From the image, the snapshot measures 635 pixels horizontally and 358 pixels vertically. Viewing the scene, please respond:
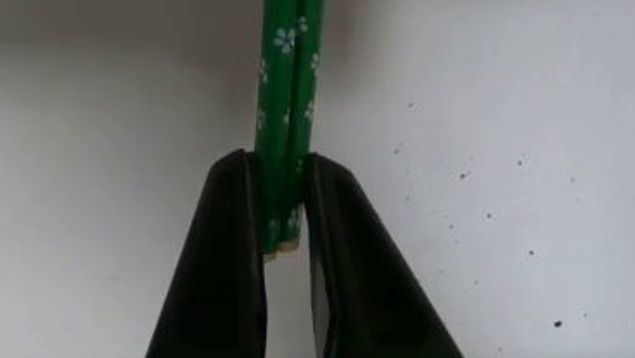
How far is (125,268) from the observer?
6.68 inches

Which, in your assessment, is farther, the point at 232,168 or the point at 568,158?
the point at 568,158

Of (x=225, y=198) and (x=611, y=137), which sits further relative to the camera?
(x=611, y=137)

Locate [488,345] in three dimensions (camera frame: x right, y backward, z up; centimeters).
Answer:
(5.9, -20.6, -5.8)

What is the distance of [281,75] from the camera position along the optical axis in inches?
4.52

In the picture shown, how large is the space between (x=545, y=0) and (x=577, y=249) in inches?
3.21

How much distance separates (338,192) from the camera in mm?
114

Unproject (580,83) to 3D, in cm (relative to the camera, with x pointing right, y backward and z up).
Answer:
(7.1, -16.6, 2.6)

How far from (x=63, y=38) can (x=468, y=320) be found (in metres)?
0.155

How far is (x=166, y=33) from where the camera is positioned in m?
0.141

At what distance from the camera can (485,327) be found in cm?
20.2

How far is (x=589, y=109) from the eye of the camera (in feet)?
0.560

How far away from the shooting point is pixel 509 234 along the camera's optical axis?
7.30 inches

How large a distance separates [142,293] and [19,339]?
46 millimetres

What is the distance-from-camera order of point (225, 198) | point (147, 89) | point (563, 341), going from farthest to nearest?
1. point (563, 341)
2. point (147, 89)
3. point (225, 198)

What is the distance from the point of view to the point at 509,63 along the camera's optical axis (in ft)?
0.526

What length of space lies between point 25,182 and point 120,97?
3.8 cm

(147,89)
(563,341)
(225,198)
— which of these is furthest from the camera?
(563,341)

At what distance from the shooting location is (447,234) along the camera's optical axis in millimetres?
182

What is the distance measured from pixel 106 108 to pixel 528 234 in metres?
0.134

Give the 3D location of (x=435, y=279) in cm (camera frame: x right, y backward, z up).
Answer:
(3.7, -18.8, -3.2)

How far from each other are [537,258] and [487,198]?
0.100ft

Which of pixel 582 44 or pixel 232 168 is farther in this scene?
pixel 582 44
